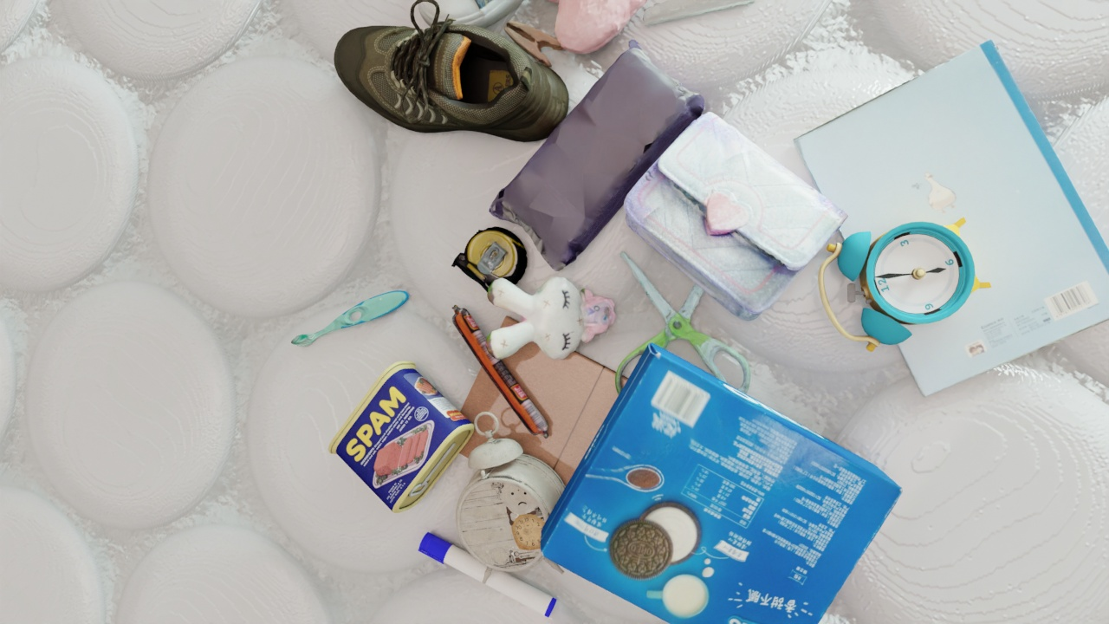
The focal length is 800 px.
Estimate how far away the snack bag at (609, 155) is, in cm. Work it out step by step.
Edges: (676, 82), (535, 244)
Physical span ~ 19.7 cm
Apparent span = sqrt((676 - 535)**2 + (244 - 82)**2) = 215 px
Depth = focal length * physical span / apparent span = 800 * 19.7 / 215 = 73.3 cm
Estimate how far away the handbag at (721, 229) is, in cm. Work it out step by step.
Edges: (659, 156), (797, 273)
Physical span ~ 15.7 cm
Apparent span = sqrt((797 - 659)**2 + (273 - 156)**2) = 181 px
Depth = focal length * physical span / apparent span = 800 * 15.7 / 181 = 69.4 cm
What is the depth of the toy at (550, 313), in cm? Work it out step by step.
Edges: (493, 304), (613, 302)
Physical span ~ 11.1 cm
Apparent span = sqrt((613 - 493)**2 + (304 - 302)**2) = 120 px
Depth = focal length * physical span / apparent span = 800 * 11.1 / 120 = 74.0 cm
